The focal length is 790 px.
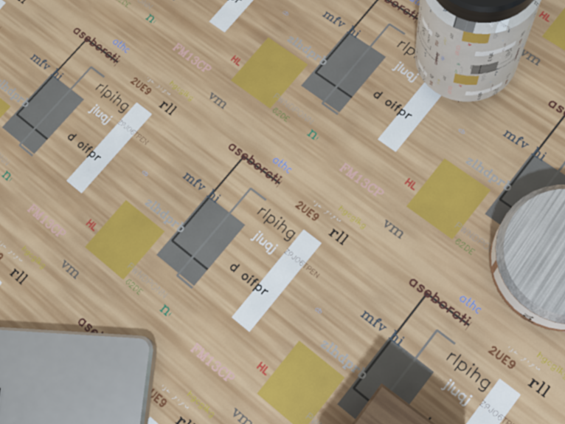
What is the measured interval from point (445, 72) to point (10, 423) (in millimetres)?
350

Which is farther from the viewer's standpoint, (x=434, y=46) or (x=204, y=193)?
(x=204, y=193)

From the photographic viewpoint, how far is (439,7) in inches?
17.49

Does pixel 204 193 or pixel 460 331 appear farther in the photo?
pixel 204 193

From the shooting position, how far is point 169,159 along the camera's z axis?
54.4cm

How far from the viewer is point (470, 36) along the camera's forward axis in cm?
44.5

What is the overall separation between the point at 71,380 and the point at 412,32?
327mm

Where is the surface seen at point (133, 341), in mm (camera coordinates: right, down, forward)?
(-94, 82, 498)

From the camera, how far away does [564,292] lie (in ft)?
1.486

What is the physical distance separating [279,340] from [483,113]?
203mm

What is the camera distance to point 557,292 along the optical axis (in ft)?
1.487

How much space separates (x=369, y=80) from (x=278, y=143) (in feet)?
0.255

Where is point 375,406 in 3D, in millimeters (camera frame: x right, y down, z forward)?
(50, 104, 422)

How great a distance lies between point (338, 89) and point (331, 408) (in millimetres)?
214

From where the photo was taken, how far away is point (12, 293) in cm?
52.9

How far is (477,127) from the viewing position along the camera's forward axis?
525 mm

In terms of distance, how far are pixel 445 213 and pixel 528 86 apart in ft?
0.348

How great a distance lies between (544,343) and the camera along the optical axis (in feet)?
1.574

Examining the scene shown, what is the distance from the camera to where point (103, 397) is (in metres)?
0.490

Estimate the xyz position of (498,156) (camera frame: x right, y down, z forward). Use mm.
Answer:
(142, -37, 518)
